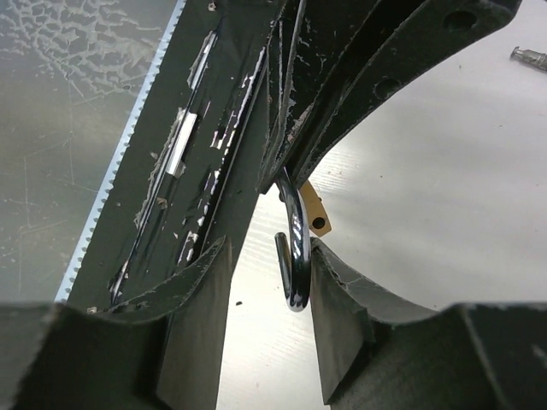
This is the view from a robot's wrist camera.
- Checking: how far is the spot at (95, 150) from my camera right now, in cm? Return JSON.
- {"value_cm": 36.8}
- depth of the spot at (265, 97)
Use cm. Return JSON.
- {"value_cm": 35.0}
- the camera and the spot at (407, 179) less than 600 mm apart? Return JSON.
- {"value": true}
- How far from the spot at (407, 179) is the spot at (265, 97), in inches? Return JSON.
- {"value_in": 6.5}
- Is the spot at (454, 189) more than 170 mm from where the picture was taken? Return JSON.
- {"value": true}
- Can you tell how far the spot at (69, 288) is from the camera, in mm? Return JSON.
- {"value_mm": 336}
